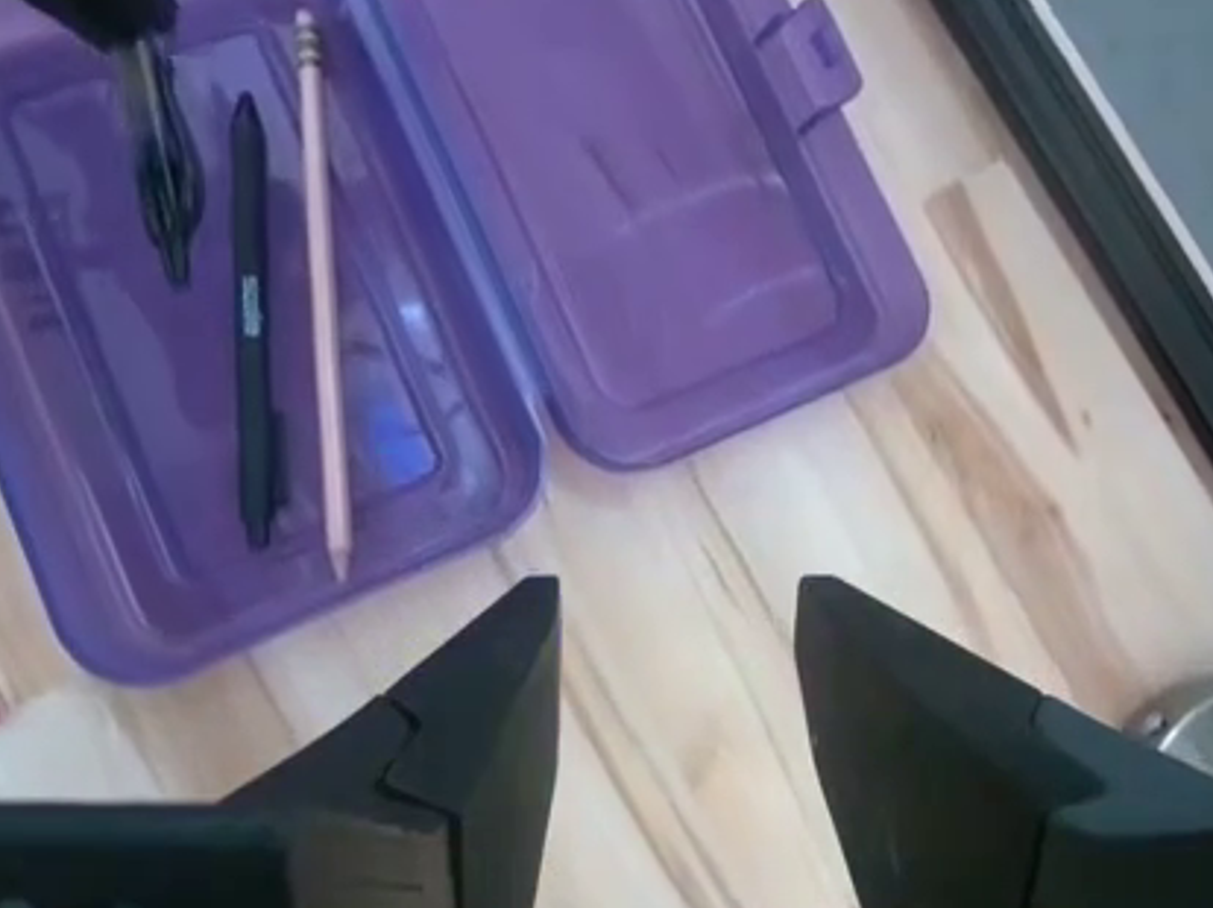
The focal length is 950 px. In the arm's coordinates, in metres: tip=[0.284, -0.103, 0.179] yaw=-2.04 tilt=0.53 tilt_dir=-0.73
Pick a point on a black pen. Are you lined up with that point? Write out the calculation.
Black pen: at (256, 423)
Spot straight below the gripper: (529, 601)
Error right in the picture ≈ -0.083 m
Error up in the picture ≈ 0.052 m
Picture right, in the arm's axes = (cos(yaw), sin(yaw)) = (cos(-2.04), sin(-2.04)) = (-0.452, -0.892)
Picture up, in the arm's axes = (-sin(yaw), cos(yaw)) = (0.892, -0.452)
Move = error right × picture right + error up × picture up = -0.083 × (-0.452, -0.892) + 0.052 × (0.892, -0.452) = (0.084, 0.051) m
Goal = tip + move = (0.284, -0.103) + (0.084, 0.051) = (0.368, -0.052) m
Length of the move = √(0.084² + 0.051²) = 0.098 m
Lined up (within 0.02 m)? 0.098 ≥ 0.02, so no
